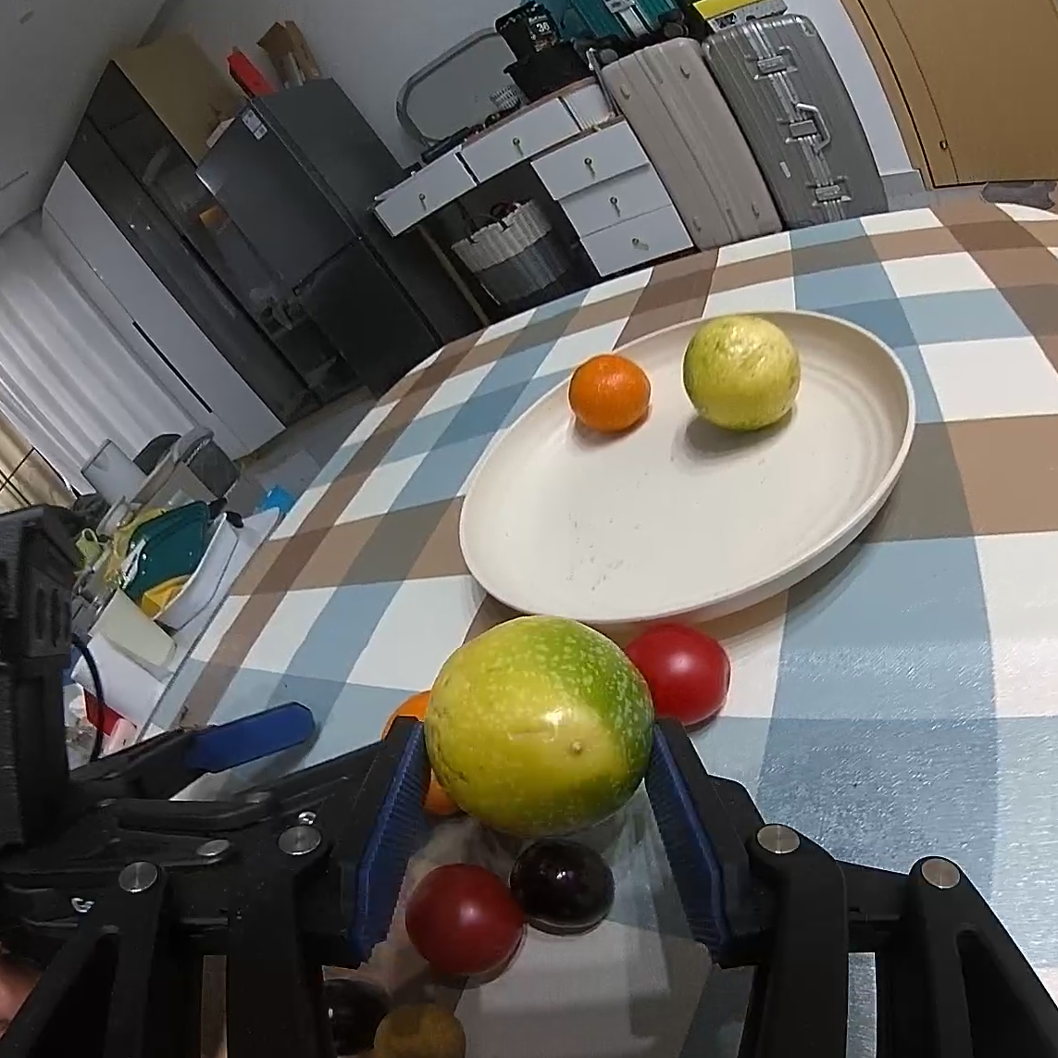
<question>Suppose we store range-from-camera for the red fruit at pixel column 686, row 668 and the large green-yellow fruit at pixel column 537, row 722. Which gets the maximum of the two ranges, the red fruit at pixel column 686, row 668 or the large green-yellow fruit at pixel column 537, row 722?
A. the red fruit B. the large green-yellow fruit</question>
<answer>A. the red fruit</answer>
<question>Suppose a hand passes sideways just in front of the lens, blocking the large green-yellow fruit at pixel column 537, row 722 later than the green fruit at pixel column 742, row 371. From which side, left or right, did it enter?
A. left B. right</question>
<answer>B. right</answer>
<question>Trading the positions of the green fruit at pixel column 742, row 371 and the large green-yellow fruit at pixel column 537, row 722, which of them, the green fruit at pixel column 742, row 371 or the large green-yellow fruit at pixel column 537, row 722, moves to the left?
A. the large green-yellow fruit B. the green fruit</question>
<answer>B. the green fruit</answer>
